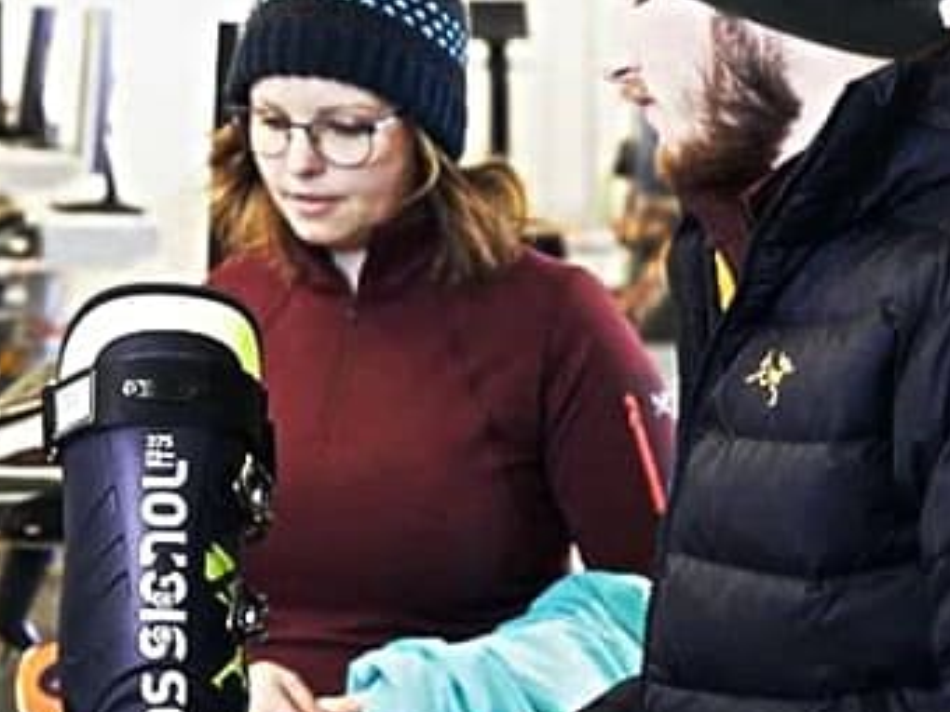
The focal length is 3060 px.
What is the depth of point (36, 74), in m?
5.932
